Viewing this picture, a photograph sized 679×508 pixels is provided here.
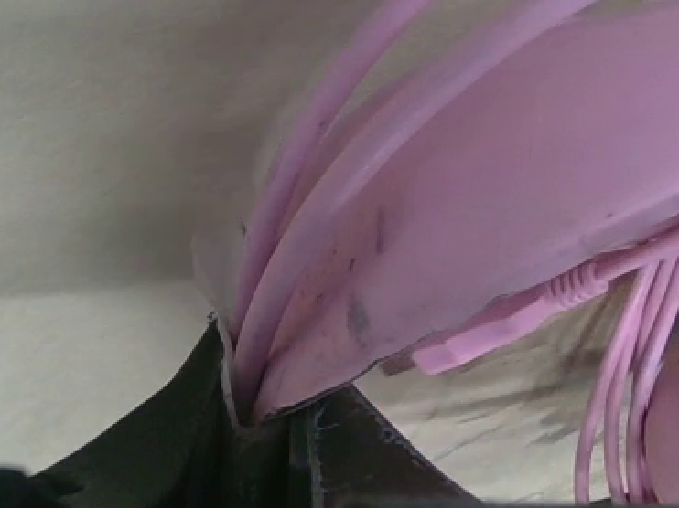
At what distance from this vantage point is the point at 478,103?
9.7 cm

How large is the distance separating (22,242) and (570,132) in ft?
0.306

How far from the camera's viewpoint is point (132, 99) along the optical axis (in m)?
0.124

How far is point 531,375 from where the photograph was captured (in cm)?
23.2

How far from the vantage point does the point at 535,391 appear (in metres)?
0.240

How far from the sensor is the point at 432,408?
224 mm

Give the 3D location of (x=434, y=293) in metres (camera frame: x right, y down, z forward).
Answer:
(0.011, 0.005, 0.095)

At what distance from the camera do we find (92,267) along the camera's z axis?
145mm

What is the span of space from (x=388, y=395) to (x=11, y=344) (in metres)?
0.099

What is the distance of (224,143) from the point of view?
0.450 feet

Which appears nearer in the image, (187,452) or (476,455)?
(187,452)

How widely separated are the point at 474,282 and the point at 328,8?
0.188 feet

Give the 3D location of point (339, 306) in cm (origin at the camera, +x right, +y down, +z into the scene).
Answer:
(0.0, 0.6, 9.8)

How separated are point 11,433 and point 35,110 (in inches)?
3.15

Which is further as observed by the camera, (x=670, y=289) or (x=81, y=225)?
(x=670, y=289)

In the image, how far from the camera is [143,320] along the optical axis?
0.522 ft

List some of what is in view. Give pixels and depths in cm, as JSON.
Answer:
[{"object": "pink headphones", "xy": [632, 123], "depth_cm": 9.2}]

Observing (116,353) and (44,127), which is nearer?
(44,127)
